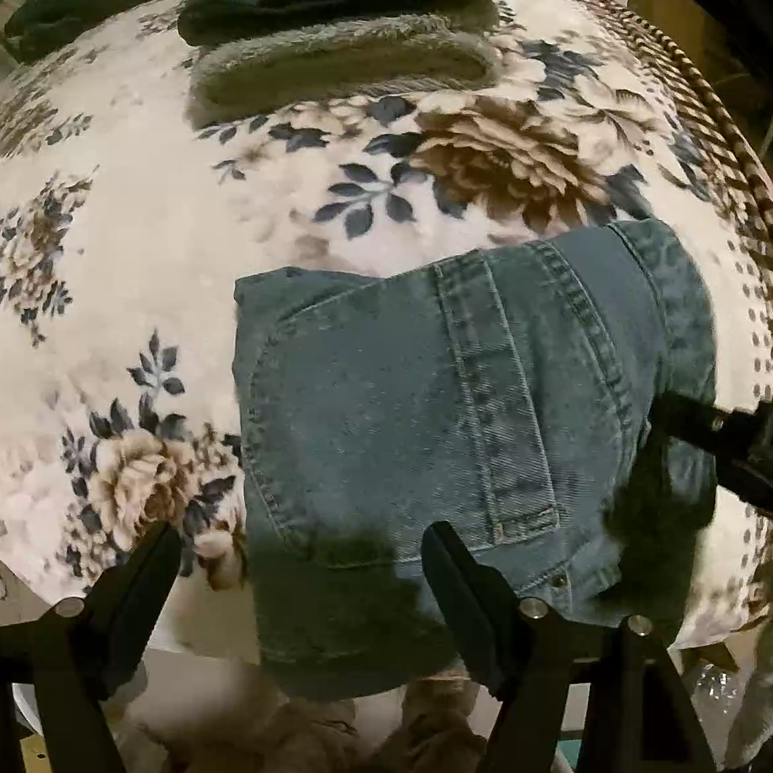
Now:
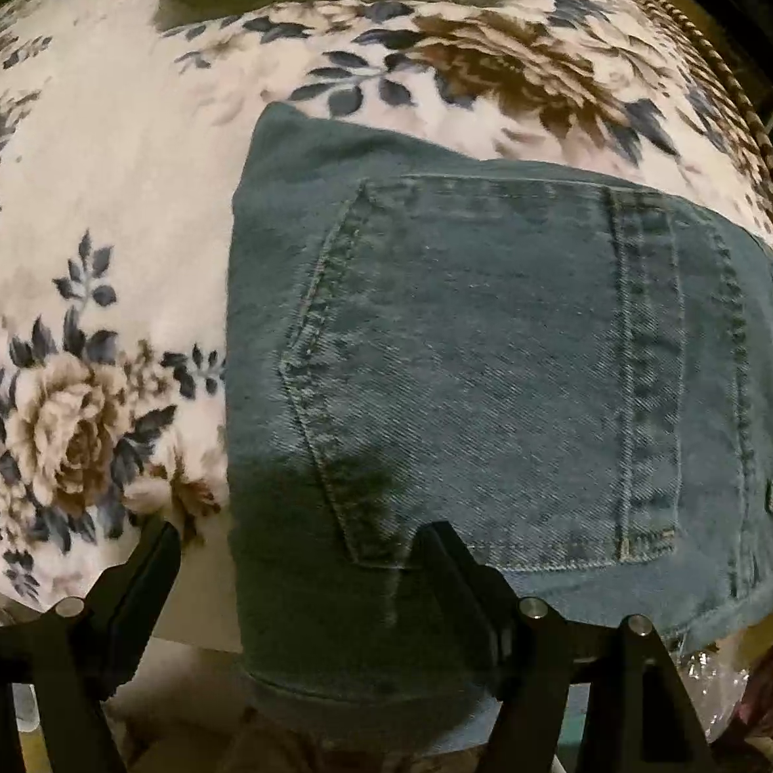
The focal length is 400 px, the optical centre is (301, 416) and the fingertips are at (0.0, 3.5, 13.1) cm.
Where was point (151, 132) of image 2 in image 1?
[199, 241]
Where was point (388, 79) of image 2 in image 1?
[393, 194]
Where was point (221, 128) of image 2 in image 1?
[260, 245]
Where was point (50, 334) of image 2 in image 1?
[126, 413]
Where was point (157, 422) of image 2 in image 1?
[220, 487]
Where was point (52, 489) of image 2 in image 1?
[131, 537]
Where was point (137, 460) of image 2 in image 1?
[204, 516]
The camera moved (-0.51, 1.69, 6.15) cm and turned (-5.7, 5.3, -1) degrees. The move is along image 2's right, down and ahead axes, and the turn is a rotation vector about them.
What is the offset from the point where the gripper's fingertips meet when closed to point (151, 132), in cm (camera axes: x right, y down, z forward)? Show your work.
In image 1: (199, 241)
Lens distortion: too large to triangulate
Depth by eye: about 18.2 cm
Right of the camera: about -9.0 cm
Down from the camera: about -17.0 cm
Offset = (right, down, depth) - fingertips = (-9.0, -17.0, 18.2) - (0.0, 3.5, 13.1) = (-9.0, -20.5, 5.1) cm
Would closing now pinch that exact spot? no
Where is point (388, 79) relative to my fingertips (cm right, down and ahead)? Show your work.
In image 1: (393, 194)
Lens distortion: too large to triangulate
Depth by eye: about 16.0 cm
Right of the camera: about 4.8 cm
Down from the camera: about -18.9 cm
Offset = (right, down, depth) - fingertips = (4.8, -18.9, 16.0) - (0.0, 3.5, 13.1) = (4.8, -22.4, 2.9) cm
Would closing now pinch that exact spot? no
